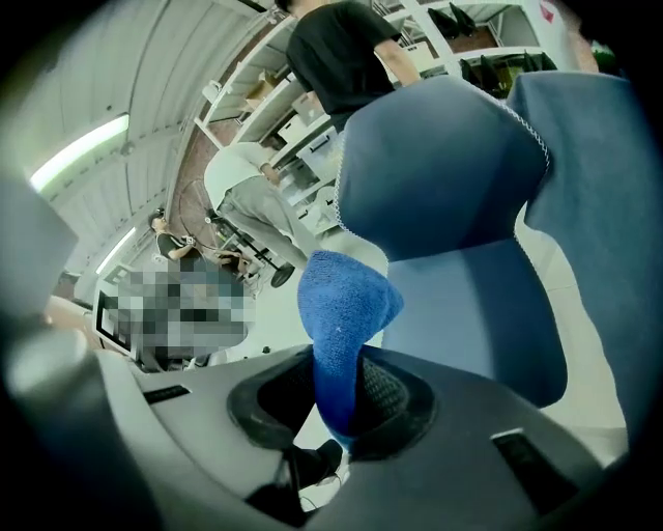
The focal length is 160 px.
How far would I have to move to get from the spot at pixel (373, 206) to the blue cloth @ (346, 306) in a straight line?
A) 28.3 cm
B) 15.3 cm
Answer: A) 28.3 cm
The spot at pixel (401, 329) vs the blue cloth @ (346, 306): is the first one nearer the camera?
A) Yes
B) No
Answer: B) No
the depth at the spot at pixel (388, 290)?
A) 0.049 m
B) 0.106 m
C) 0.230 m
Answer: B) 0.106 m
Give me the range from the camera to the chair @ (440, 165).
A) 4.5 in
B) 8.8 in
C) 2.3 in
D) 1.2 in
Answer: B) 8.8 in
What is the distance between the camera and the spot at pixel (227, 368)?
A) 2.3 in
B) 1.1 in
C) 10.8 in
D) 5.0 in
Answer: A) 2.3 in
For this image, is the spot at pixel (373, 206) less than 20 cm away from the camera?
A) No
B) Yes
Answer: A) No
